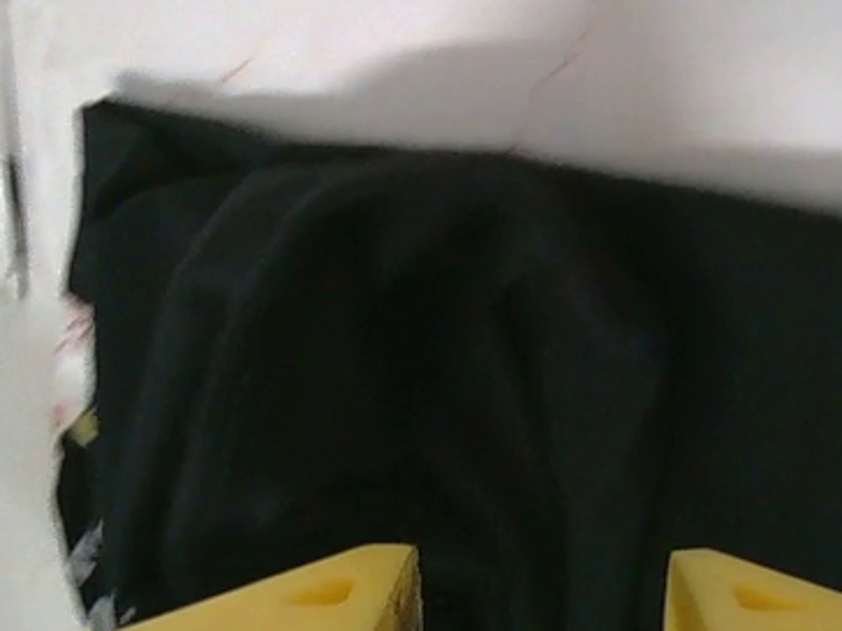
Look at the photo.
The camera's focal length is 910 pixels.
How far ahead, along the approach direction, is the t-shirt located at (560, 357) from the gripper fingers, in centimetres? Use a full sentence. Moving straight along its axis, the tool tip reaches the level of the t-shirt located at (560, 357) after 7.5 cm.
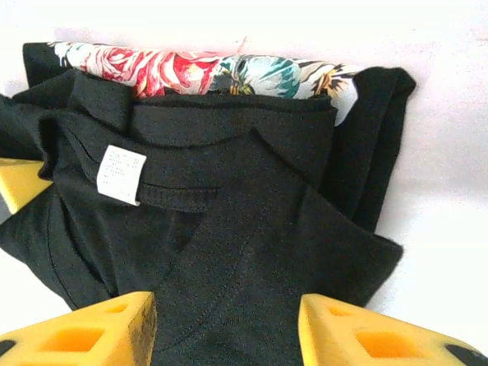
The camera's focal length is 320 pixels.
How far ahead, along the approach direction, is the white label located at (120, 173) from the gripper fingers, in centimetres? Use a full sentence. Moving straight along its axis, the tool tip reaches the level of the white label located at (120, 173) after 9.0 cm.
